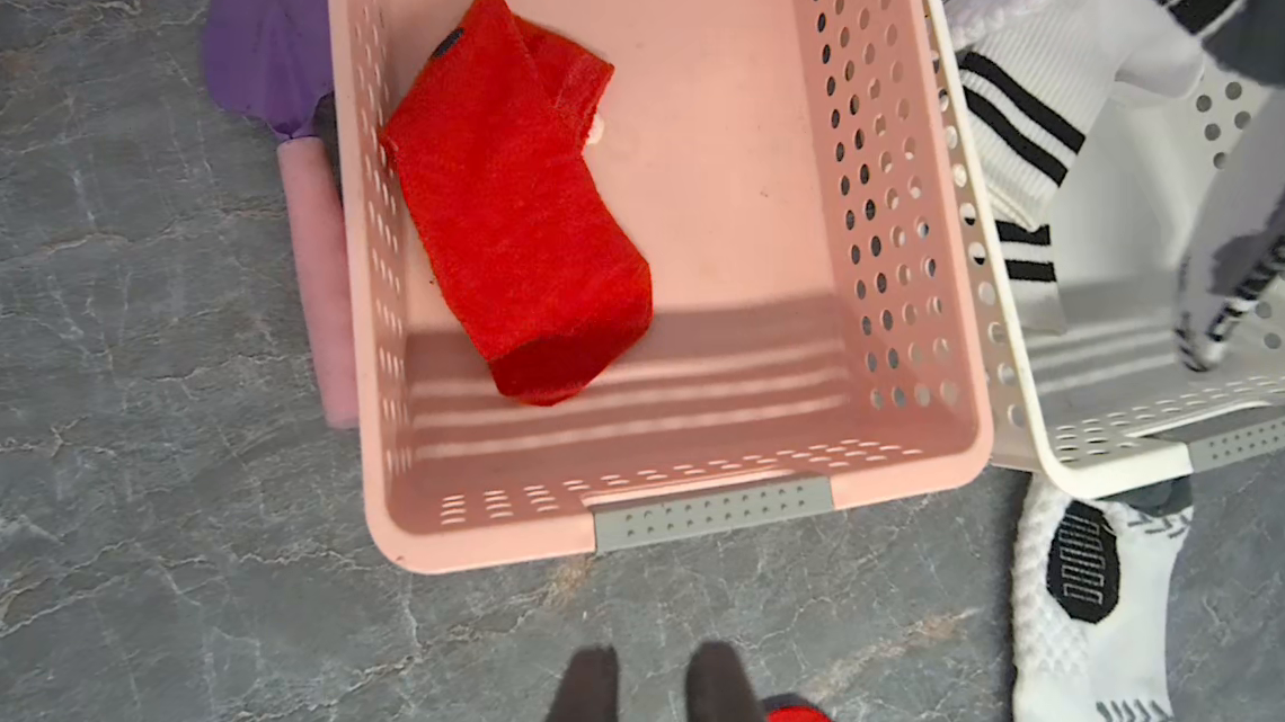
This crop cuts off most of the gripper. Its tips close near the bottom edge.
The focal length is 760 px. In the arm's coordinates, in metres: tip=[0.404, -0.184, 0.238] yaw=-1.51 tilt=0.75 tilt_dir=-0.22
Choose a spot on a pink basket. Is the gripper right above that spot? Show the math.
Pink basket: at (355, 64)
Where the gripper would land: (522, 562)
Error right in the image ≈ -0.058 m
Error up in the image ≈ 0.146 m
Image right, in the arm's axes = (cos(yaw), sin(yaw)) = (cos(-1.51), sin(-1.51)) = (0.061, -0.998)
Image up, in the arm's axes = (-sin(yaw), cos(yaw)) = (0.998, 0.061)
Move = error right × image right + error up × image up = -0.058 × (0.061, -0.998) + 0.146 × (0.998, 0.061) = (0.142, 0.067) m
New position = tip + move = (0.404, -0.184) + (0.142, 0.067) = (0.546, -0.117) m
Length of the move = √(0.142² + 0.067²) = 0.157 m
Lined up (within 0.02 m)? 0.157 ≥ 0.02, so no
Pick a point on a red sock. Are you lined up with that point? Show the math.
Red sock: at (521, 205)
Where the gripper would land: (522, 562)
Error right in the image ≈ 0.001 m
Error up in the image ≈ 0.119 m
Image right, in the arm's axes = (cos(yaw), sin(yaw)) = (cos(-1.51), sin(-1.51)) = (0.061, -0.998)
Image up, in the arm's axes = (-sin(yaw), cos(yaw)) = (0.998, 0.061)
Move = error right × image right + error up × image up = 0.001 × (0.061, -0.998) + 0.119 × (0.998, 0.061) = (0.119, 0.006) m
New position = tip + move = (0.404, -0.184) + (0.119, 0.006) = (0.523, -0.178) m
Length of the move = √(0.119² + 0.006²) = 0.119 m
Lined up (within 0.02 m)? 0.119 ≥ 0.02, so no
